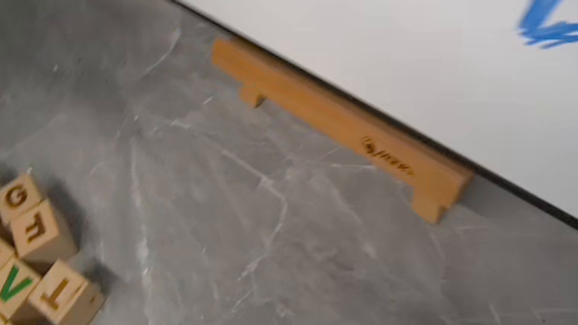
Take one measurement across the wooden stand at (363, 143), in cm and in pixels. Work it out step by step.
Real span ≈ 18.9 cm
Edge pixels: (212, 52), (457, 200)
Span in pixels = sqrt((457 - 212)^2 + (200 - 52)^2) = 286 px
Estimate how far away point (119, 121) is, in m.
0.437
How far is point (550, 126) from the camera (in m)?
0.243
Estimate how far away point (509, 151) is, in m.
0.262
